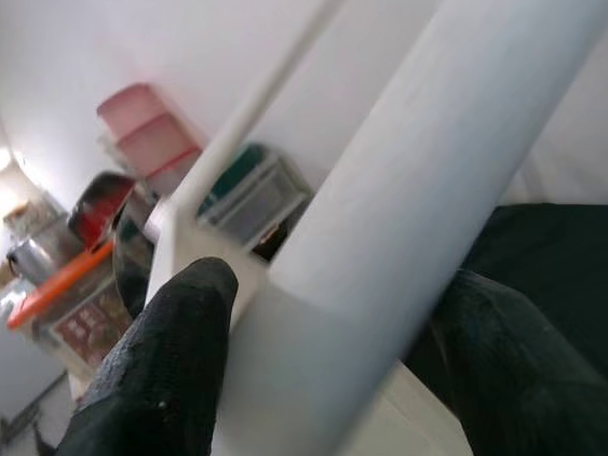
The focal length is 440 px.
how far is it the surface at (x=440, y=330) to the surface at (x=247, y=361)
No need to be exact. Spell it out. four centimetres
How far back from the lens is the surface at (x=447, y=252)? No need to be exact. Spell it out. nine centimetres
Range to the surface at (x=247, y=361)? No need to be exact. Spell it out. nine centimetres
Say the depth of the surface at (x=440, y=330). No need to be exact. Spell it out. eight centimetres
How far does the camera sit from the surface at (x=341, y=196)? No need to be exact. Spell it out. nine centimetres
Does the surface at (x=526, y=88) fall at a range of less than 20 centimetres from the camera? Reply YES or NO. YES
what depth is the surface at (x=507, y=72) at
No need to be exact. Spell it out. eight centimetres
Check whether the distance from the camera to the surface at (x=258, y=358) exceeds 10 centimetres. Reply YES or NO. NO
